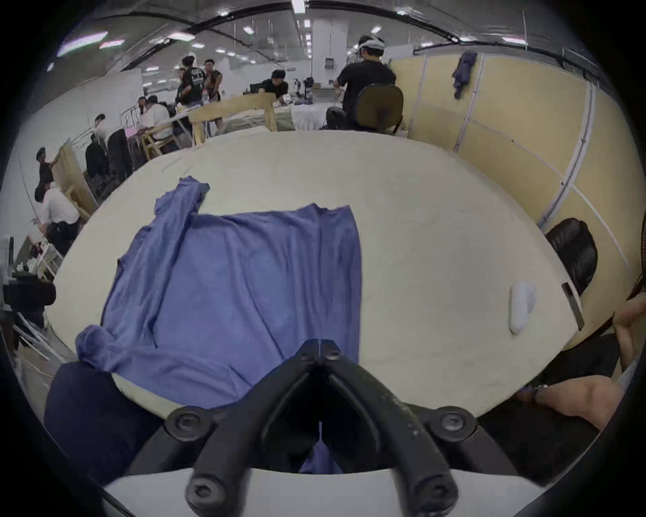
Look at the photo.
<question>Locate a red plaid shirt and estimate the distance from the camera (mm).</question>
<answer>not in frame</answer>
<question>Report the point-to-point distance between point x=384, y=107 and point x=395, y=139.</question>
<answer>539 mm</answer>
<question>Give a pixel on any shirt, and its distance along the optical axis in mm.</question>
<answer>x=245, y=279, 261 mm</answer>
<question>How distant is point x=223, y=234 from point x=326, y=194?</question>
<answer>244 mm</answer>
